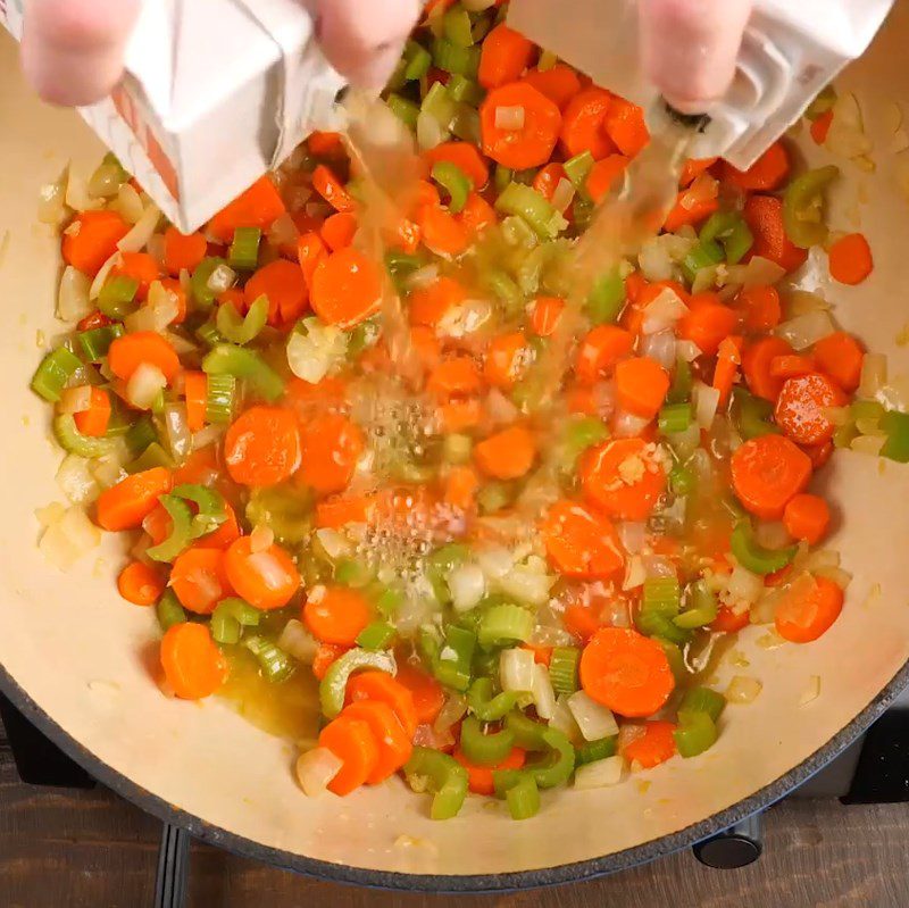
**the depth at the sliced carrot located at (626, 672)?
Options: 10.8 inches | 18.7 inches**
18.7 inches

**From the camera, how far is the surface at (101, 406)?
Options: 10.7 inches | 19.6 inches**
19.6 inches

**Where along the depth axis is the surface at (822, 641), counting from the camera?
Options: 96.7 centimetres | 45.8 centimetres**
45.8 centimetres

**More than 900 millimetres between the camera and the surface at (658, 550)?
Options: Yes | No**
No

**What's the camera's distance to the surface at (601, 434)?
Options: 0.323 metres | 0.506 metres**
0.506 metres

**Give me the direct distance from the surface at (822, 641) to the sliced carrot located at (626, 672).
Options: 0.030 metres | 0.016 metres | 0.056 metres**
0.056 metres

